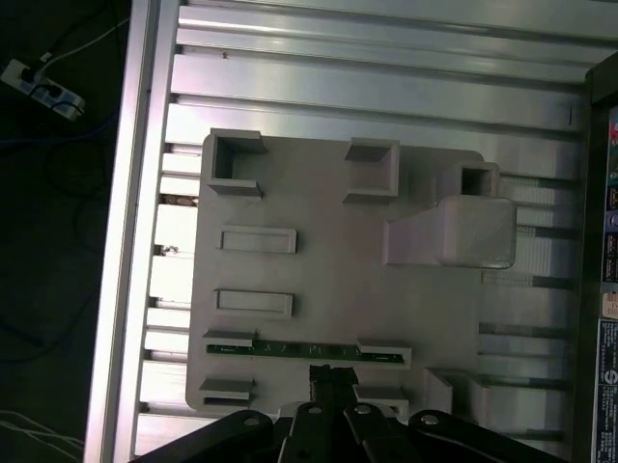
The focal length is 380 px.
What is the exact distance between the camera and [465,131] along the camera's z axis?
0.988 feet

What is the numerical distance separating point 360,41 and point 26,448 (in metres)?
1.394

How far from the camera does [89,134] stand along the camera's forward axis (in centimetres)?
112.5

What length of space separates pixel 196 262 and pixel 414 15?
0.854ft

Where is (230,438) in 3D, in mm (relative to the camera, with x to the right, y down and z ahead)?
(-20, 53, 100)

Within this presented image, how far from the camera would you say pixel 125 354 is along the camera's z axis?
0.947ft

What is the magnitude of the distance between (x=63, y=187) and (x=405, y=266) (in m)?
1.158

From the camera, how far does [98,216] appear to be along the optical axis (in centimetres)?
111.6

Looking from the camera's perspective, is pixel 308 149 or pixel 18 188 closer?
pixel 308 149

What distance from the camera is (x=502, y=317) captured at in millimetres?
296

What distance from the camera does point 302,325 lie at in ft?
0.934

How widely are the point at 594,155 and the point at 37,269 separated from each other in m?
1.309

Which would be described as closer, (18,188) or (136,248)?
(136,248)

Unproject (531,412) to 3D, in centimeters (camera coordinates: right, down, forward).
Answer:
(17.4, 13.6, 29.4)

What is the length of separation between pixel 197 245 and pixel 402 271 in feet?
0.507

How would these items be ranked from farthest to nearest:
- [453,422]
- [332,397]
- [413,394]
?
[413,394] > [332,397] > [453,422]

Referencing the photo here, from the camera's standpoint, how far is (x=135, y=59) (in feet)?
0.972

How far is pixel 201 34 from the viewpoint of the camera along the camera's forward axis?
300 mm

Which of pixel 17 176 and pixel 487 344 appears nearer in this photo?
pixel 487 344

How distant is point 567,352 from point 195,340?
287mm

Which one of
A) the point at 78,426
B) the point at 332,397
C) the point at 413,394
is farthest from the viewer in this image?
the point at 78,426

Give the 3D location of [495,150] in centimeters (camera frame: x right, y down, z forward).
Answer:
(15.0, -6.9, 30.2)

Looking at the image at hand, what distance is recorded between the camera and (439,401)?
0.851 feet
